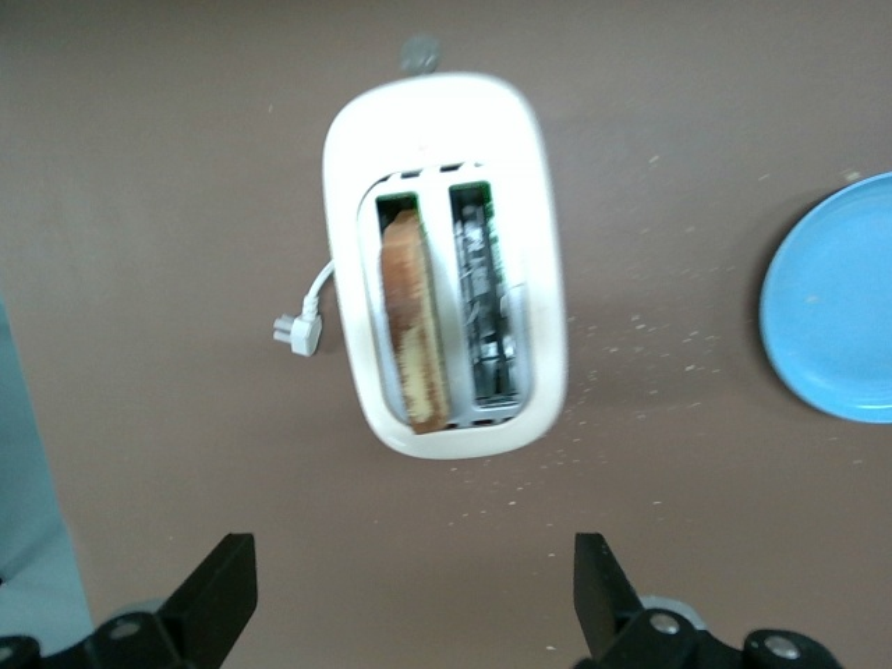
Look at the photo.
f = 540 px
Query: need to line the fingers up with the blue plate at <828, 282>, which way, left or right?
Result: Right.
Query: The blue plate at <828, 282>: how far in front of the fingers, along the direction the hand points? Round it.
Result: 28 centimeters.
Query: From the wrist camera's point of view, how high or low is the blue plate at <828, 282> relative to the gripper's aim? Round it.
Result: Up by 9 centimeters.
